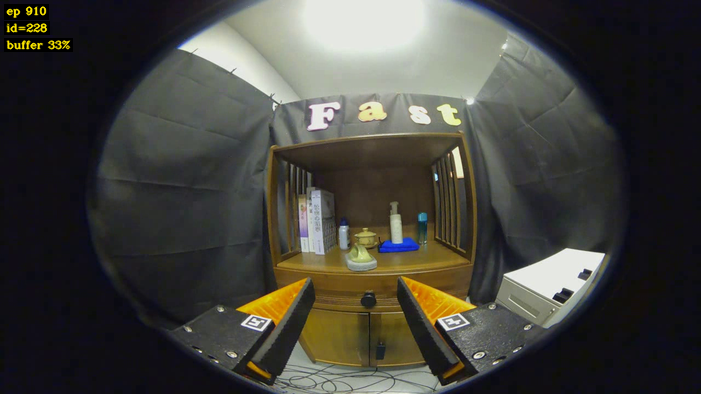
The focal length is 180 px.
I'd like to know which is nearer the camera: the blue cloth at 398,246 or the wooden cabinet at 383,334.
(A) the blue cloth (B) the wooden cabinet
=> (B) the wooden cabinet
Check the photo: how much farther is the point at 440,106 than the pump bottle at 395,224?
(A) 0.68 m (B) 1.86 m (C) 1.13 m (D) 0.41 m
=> (D) 0.41 m
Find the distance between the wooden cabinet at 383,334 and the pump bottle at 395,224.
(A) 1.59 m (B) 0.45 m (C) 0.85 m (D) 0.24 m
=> (B) 0.45 m
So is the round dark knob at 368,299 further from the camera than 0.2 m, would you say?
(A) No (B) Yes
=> (B) Yes
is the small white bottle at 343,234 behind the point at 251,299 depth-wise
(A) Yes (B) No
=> (B) No
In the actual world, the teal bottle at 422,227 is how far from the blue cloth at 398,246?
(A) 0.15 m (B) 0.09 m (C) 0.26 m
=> (A) 0.15 m
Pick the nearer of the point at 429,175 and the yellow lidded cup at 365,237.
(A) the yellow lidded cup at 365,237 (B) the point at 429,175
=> (A) the yellow lidded cup at 365,237
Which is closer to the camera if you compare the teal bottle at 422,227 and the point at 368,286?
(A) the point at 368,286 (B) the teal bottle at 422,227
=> (A) the point at 368,286
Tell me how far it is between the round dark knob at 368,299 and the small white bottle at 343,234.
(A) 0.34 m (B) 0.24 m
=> (A) 0.34 m
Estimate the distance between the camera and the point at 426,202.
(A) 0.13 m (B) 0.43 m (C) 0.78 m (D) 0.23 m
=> (C) 0.78 m
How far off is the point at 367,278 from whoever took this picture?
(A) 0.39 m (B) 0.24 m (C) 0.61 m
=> (A) 0.39 m
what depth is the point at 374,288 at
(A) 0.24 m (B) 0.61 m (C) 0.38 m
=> (C) 0.38 m
